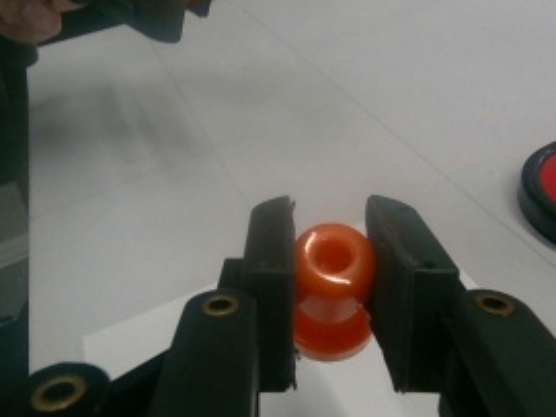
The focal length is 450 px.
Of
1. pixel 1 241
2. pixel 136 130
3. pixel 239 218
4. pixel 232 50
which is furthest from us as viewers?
pixel 1 241

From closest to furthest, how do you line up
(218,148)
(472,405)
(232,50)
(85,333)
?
(472,405) < (85,333) < (218,148) < (232,50)

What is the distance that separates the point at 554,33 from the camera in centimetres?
30.0

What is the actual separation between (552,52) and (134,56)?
1.030 ft

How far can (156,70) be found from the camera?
0.351 m

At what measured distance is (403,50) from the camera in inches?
12.43

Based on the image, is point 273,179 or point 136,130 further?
point 136,130

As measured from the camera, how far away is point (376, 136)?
249 millimetres

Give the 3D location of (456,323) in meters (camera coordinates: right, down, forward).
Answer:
(0.027, 0.018, 0.067)

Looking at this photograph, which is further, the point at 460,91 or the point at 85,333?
the point at 460,91

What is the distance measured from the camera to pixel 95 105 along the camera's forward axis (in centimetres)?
32.6

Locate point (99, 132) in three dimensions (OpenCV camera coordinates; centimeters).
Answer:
(-11.7, -5.0, 29.7)

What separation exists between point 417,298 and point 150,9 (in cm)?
17.9

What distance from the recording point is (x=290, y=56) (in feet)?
1.100

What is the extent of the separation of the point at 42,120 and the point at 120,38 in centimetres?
12.9

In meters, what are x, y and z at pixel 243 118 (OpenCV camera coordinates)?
(-0.022, -0.057, 0.283)

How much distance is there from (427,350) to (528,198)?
142mm

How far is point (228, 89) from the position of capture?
314 mm

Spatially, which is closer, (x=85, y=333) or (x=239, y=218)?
(x=85, y=333)

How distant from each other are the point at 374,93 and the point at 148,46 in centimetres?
21.5

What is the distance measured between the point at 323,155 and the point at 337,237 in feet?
0.545

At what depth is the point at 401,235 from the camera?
7.9 centimetres

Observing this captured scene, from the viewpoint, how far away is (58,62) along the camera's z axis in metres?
0.390
